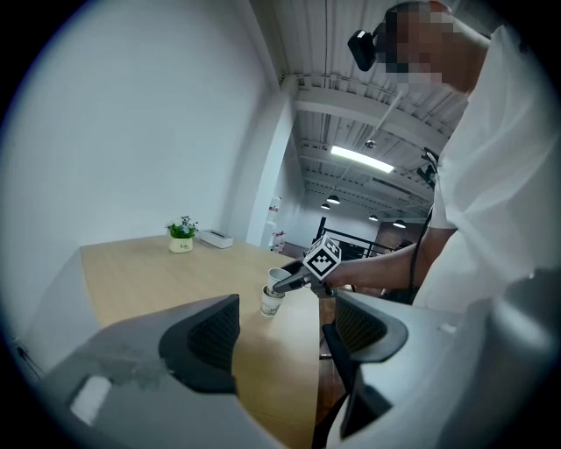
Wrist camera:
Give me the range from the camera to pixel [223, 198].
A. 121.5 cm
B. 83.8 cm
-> A.
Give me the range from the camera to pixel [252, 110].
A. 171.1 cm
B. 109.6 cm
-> B.
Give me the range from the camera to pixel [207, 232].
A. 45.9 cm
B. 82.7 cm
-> B.
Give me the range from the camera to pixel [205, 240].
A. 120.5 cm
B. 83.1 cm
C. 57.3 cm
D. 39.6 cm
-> B.
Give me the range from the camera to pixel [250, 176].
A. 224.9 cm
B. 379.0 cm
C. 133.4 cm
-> C.
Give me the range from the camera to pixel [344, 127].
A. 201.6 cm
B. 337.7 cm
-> A.
